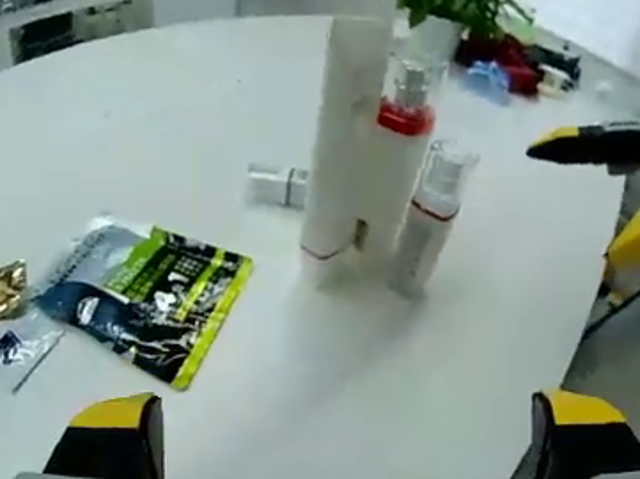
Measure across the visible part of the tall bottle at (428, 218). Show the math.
Physical size ≈ 3.1 cm
Opposite edges: (406, 210), (451, 227)
Apparent size = √((451 − 406)² + (227 − 210)²) = 48 px
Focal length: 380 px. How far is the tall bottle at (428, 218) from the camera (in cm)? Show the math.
Depth = focal length × physical size ÷ apparent size = 380 × 3.1 ÷ 48 = 24.5 cm
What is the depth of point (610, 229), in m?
0.427
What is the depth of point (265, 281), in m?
0.276
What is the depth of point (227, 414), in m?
0.196
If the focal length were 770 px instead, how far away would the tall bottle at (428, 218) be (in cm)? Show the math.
Depth = focal length × physical size ÷ apparent size = 770 × 3.1 ÷ 48 = 49.7 cm
